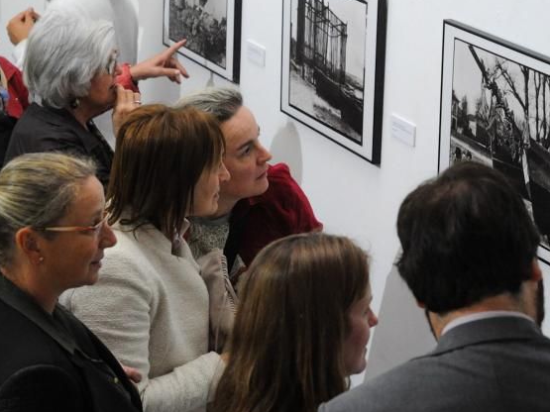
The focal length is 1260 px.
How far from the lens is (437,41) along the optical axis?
5.39 m

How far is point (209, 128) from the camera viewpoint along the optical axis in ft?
12.9

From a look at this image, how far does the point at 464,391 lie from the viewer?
235 cm

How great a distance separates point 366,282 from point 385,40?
2.85 meters

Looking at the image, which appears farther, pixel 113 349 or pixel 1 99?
pixel 1 99

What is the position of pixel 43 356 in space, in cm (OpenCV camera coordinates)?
(-52, 34, 281)

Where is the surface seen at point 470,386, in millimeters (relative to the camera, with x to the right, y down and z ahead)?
(356, 330, 2349)

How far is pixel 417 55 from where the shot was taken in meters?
5.55

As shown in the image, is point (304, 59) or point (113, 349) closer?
point (113, 349)

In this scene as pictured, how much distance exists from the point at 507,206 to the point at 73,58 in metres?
3.28

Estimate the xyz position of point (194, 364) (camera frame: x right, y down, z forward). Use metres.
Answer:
(-0.25, 0.49, 3.93)

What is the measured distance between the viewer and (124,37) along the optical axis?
24.9 feet

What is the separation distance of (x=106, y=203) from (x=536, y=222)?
69.0 inches

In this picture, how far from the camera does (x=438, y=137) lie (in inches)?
213

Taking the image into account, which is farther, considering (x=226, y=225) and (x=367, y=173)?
(x=367, y=173)

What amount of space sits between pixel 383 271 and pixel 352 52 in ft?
3.44

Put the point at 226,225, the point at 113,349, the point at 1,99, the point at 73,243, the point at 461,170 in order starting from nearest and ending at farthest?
the point at 461,170
the point at 73,243
the point at 113,349
the point at 226,225
the point at 1,99

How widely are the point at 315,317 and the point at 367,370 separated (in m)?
3.20

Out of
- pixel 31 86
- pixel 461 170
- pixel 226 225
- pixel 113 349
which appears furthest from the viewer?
pixel 31 86

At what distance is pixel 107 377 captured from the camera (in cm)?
300

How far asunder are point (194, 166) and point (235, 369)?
0.95 metres

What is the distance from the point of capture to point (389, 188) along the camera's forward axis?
5889 mm

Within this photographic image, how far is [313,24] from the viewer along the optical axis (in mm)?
6357
